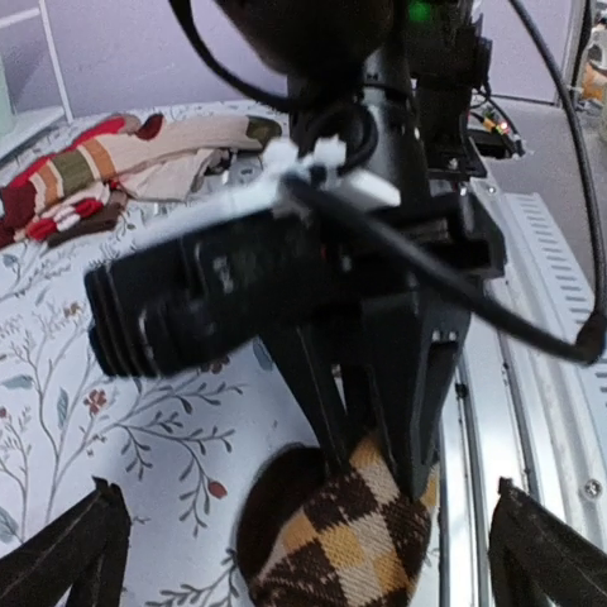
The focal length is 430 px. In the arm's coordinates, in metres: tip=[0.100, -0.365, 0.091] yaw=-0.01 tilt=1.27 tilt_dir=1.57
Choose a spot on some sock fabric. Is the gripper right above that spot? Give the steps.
Sock fabric: pixel (352, 549)
Where the gripper would land: (310, 550)
Gap right in the picture ≈ 0.013 m
Gap up in the picture ≈ -0.001 m
Picture right, in the arm's axes = (cos(yaw), sin(yaw)) = (cos(-0.01), sin(-0.01)) = (1.000, -0.010)
Picture up, in the arm's axes = (-sin(yaw), cos(yaw)) = (0.010, 1.000)
Move = gap right · picture right + gap up · picture up = 0.013 · (1.000, -0.010) + (-0.001) · (0.010, 1.000) = (0.013, -0.001) m
Goal = tip + move = (0.100, -0.365) + (0.013, -0.001) = (0.113, -0.366) m
Distance to move = √(0.013² + (-0.001)²) = 0.013 m
Lined up (within 0.02 m)? 0.013 < 0.02, so yes
